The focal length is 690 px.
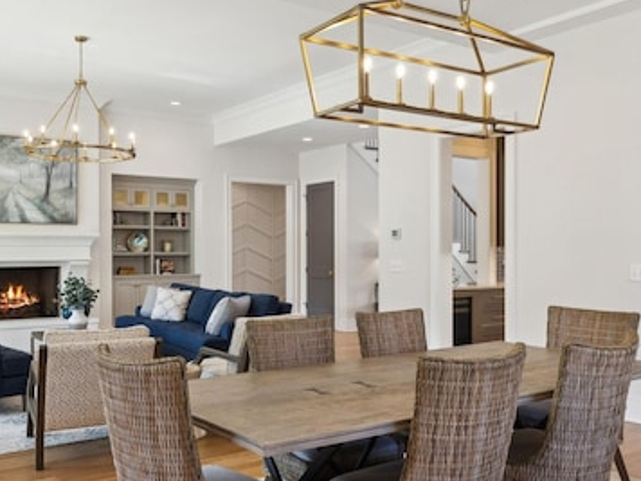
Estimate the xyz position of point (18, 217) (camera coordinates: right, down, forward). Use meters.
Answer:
(-3.57, -0.28, 7.97)

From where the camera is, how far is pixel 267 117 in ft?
28.2

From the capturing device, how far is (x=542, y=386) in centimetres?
273

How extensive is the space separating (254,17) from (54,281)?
15.6 ft

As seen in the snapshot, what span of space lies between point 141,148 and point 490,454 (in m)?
7.80

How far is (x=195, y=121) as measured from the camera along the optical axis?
9.54 meters

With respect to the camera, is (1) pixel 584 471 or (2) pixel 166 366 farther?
(1) pixel 584 471

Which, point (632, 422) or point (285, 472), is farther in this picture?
point (632, 422)

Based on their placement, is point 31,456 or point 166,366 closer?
point 166,366

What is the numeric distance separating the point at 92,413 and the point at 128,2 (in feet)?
9.91

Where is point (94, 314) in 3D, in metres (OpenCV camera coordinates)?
(-2.89, 0.94, 8.62)

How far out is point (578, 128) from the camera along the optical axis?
5.26 m

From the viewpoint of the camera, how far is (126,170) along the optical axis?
29.4 ft

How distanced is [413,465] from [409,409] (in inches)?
12.4

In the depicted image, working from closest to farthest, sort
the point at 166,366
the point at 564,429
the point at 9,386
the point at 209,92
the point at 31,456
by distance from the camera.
the point at 166,366
the point at 564,429
the point at 31,456
the point at 9,386
the point at 209,92

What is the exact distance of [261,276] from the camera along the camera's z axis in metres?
10.5

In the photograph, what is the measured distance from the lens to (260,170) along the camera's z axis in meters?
10.2

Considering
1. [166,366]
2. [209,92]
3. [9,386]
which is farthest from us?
[209,92]

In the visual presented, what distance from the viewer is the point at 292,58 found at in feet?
22.2

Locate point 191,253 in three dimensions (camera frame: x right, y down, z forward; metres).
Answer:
(-1.84, 0.18, 9.71)

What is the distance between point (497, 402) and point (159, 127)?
794 cm

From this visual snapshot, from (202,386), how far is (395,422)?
857 millimetres

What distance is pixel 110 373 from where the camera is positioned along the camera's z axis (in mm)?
1963
